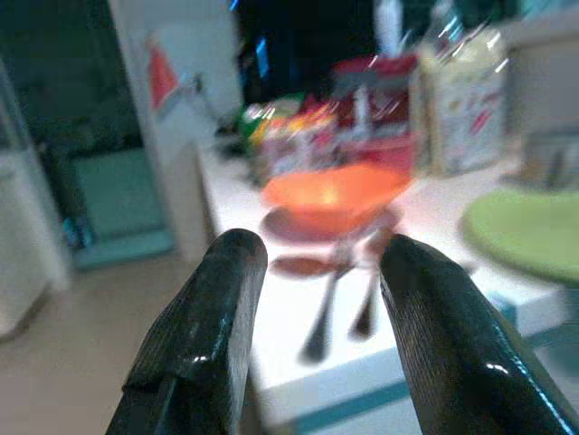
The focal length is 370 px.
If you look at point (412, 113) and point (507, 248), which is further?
point (412, 113)

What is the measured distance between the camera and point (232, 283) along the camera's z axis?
72 mm

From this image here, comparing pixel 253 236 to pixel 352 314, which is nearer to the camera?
pixel 253 236

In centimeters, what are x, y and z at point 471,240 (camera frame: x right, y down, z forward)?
(19.1, 2.1, 39.3)

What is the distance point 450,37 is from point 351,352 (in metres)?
0.60

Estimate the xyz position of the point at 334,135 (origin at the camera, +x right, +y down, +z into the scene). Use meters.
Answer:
(0.070, -0.144, 0.629)

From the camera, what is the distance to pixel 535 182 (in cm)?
50.2

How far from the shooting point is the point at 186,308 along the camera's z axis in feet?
0.22

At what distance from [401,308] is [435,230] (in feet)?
1.21

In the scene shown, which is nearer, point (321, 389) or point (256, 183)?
point (321, 389)

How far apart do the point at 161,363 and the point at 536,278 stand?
34.0 centimetres

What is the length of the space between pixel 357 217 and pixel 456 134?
1.048ft

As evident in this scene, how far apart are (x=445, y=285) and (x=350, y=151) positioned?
522mm

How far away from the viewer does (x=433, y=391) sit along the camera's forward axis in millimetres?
69

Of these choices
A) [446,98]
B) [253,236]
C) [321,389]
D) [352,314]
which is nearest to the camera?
[253,236]

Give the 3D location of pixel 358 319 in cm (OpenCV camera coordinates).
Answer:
(5.1, 7.7, 28.7)

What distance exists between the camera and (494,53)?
586 mm

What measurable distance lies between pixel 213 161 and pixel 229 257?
924 mm

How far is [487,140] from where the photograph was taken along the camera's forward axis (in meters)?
0.62

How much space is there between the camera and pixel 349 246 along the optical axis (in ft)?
1.32

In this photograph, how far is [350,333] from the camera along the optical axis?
27.4 centimetres

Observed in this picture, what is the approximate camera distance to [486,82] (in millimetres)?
586

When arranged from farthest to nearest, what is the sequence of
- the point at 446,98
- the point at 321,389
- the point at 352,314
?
the point at 446,98, the point at 352,314, the point at 321,389
